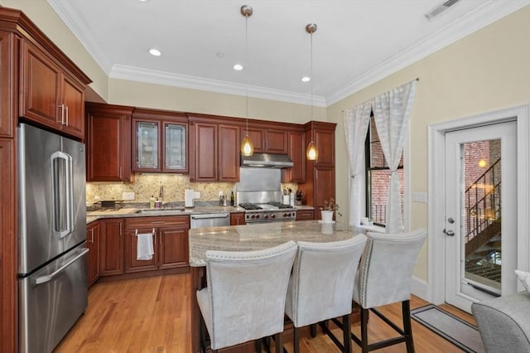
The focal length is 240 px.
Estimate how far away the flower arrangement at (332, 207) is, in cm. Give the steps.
Edges: (319, 207), (339, 207)
Real span ≈ 23.2 cm
Apparent span = 339 − 319 = 20 px
Distance = focal length × real span / apparent span = 240 × 23.2 / 20 = 278.4 cm
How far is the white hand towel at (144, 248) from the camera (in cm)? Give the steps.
Edges: (145, 233), (145, 260)
Real span ≈ 39.8 cm
Apparent span = 260 − 233 = 27 px
Distance = focal length × real span / apparent span = 240 × 39.8 / 27 = 353.8 cm
